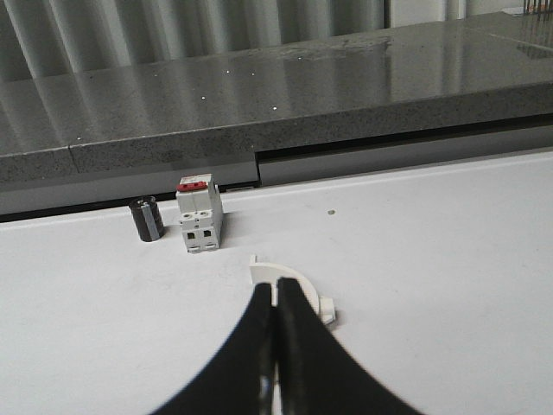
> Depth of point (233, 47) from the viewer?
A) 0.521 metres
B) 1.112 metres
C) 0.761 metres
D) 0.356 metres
B) 1.112 metres
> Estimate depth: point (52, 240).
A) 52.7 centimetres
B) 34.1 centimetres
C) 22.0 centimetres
A) 52.7 centimetres
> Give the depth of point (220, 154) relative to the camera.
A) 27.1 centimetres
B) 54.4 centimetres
B) 54.4 centimetres
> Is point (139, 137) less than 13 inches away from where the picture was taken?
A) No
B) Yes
A) No
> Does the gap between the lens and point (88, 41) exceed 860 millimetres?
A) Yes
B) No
A) Yes
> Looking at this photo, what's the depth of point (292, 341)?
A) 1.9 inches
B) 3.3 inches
B) 3.3 inches
